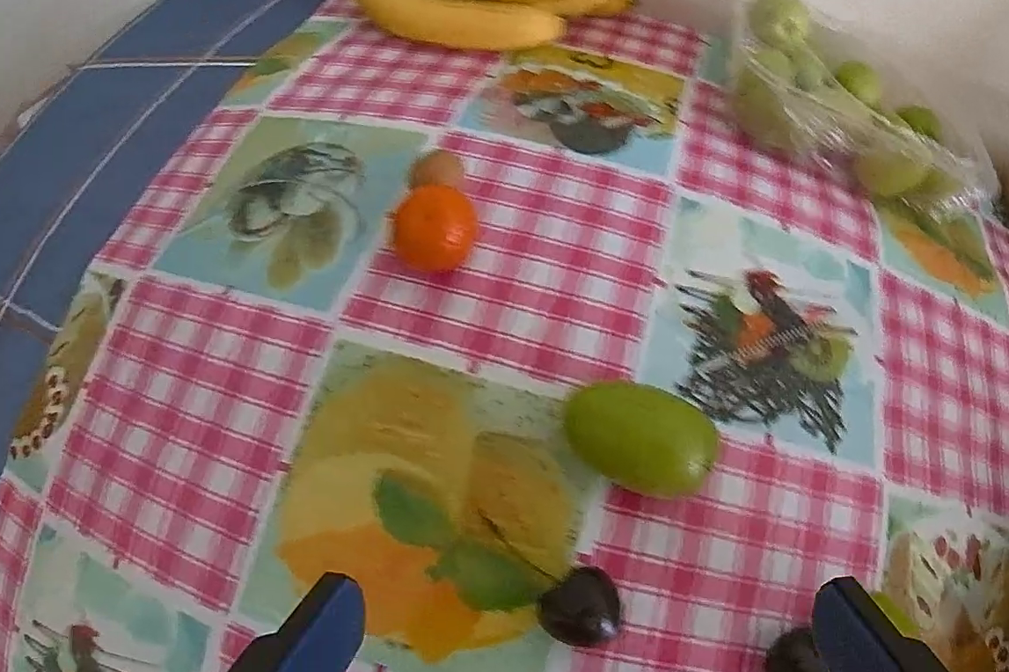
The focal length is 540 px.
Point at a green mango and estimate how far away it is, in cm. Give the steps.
Pixel: (641, 438)
Opposite edges: (565, 402), (710, 470)
Size in pixels = sqrt((710 - 565)^2 + (470 - 402)^2) = 160 px
Real size ≈ 5.4 cm
Depth = focal length * real size / size in pixels = 540 * 5.4 / 160 = 18.2 cm
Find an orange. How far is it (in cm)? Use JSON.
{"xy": [436, 229], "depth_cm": 19.5}
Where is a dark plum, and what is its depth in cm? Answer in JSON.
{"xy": [580, 618], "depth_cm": 16.4}
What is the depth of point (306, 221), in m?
0.219
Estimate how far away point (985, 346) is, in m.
0.258
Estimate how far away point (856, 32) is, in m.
0.296
